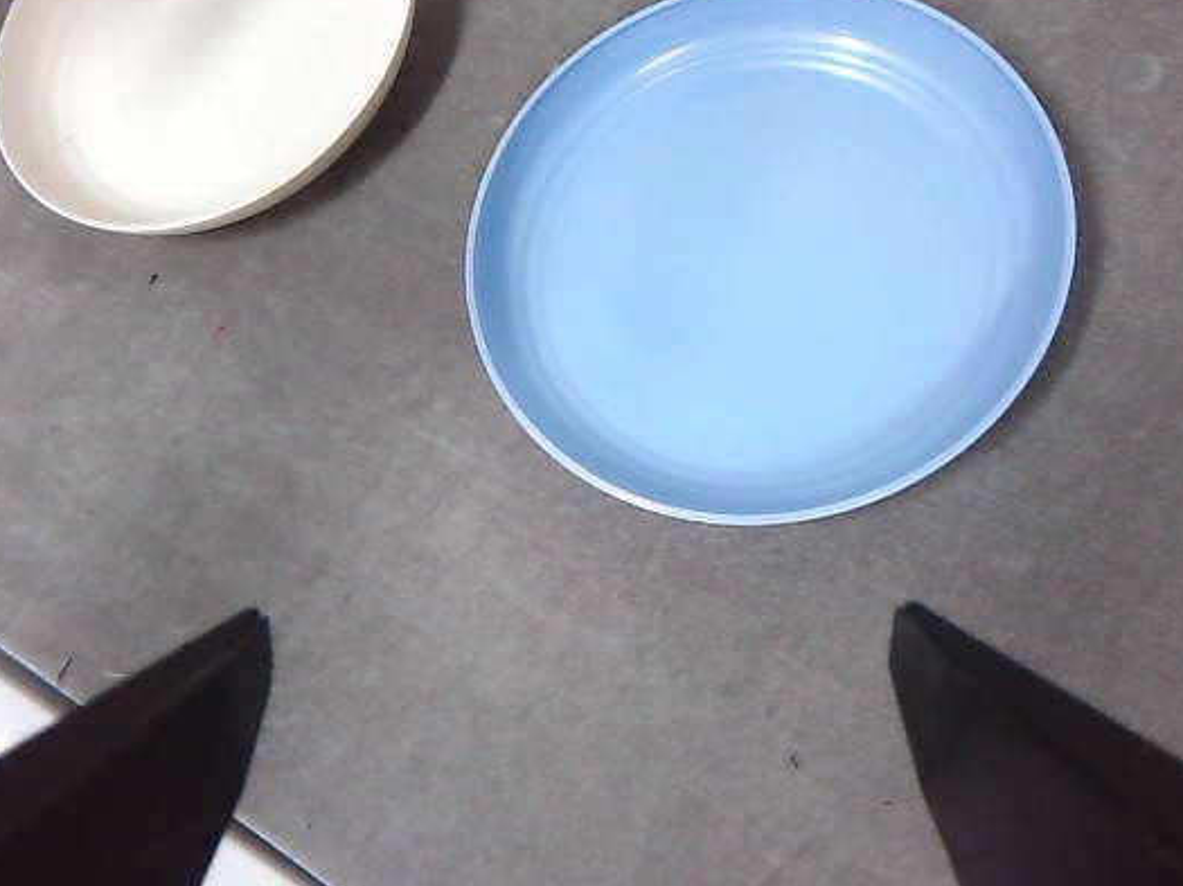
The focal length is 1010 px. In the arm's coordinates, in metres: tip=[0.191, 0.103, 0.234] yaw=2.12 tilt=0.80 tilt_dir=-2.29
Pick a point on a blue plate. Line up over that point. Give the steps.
Blue plate: at (769, 242)
Spot straight below the gripper: (781, 746)
Offset right in the image ≈ 0.008 m
Offset up in the image ≈ 0.168 m
Image right, in the arm's axes = (cos(yaw), sin(yaw)) = (cos(2.12), sin(2.12)) = (-0.522, 0.853)
Image up, in the arm's axes = (-sin(yaw), cos(yaw)) = (-0.853, -0.522)
Move = offset right * image right + offset up * image up = 0.008 * (-0.522, 0.853) + 0.168 * (-0.853, -0.522) = (-0.147, -0.081) m
Goal = tip + move = (0.191, 0.103) + (-0.147, -0.081) = (0.044, 0.022) m
Distance to move = sqrt((-0.147)^2 + (-0.081)^2) = 0.168 m
Lined up to begin with (within 0.02 m)? 0.168 >= 0.02, so no
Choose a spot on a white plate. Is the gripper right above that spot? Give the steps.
White plate: at (201, 39)
Spot straight below the gripper: (781, 746)
Offset right in the image ≈ -0.229 m
Offset up in the image ≈ 0.292 m
Image right, in the arm's axes = (cos(yaw), sin(yaw)) = (cos(2.12), sin(2.12)) = (-0.522, 0.853)
Image up, in the arm's axes = (-sin(yaw), cos(yaw)) = (-0.853, -0.522)
Move = offset right * image right + offset up * image up = -0.229 * (-0.522, 0.853) + 0.292 * (-0.853, -0.522) = (-0.130, -0.348) m
Goal = tip + move = (0.191, 0.103) + (-0.130, -0.348) = (0.061, -0.245) m
Distance to move = sqrt((-0.130)^2 + (-0.348)^2) = 0.371 m
Lined up (within 0.02 m)? 0.371 >= 0.02, so no
